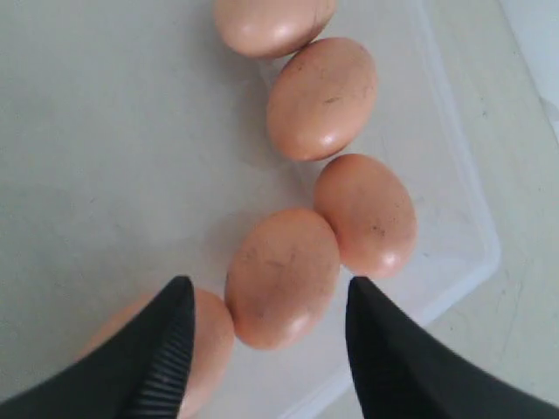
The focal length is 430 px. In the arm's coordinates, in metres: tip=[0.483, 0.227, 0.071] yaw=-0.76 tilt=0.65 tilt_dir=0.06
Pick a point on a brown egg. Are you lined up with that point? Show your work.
Brown egg: at (362, 198)
Going straight down, the gripper lands at: (229, 303)
Gap right in the image ~ 0.058 m
Gap up in the image ~ 0.041 m
Image right, in the arm's axes = (cos(yaw), sin(yaw)) = (cos(-0.76), sin(-0.76)) = (0.725, -0.689)
Image up, in the arm's axes = (-sin(yaw), cos(yaw)) = (0.689, 0.725)
Move = gap right * image right + gap up * image up = 0.058 * (0.725, -0.689) + 0.041 * (0.689, 0.725) = (0.070, -0.010) m
Goal = tip + move = (0.483, 0.227) + (0.070, -0.010) = (0.553, 0.217) m
Length of the move = sqrt(0.070**2 + (-0.010)**2) = 0.071 m
Lined up (within 0.02 m)? 0.071 >= 0.02, so no
